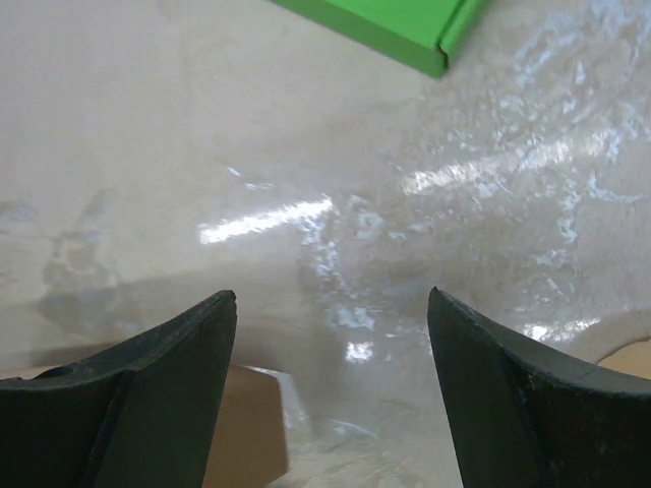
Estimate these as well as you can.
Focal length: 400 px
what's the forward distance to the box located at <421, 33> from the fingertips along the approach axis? 10.3 centimeters
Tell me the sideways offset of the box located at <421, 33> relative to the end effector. 4.0 centimeters right
